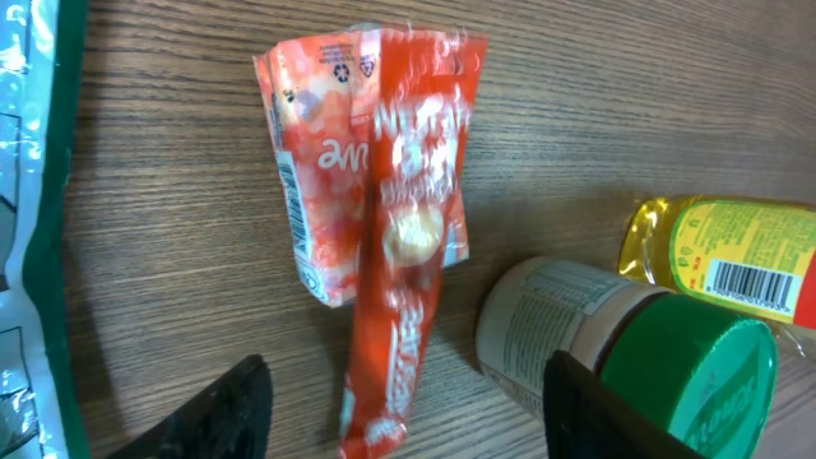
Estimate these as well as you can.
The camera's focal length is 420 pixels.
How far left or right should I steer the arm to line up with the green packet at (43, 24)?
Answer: Approximately 7.7 centimeters left.
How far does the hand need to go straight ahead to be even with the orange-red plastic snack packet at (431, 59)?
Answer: About 3.7 centimeters along the axis.
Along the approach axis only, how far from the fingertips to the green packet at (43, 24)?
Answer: 2.8 centimeters along the approach axis.
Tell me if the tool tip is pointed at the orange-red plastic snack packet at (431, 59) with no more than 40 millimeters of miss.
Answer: no
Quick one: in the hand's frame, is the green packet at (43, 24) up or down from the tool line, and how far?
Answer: Move the gripper 7.3 centimeters up.
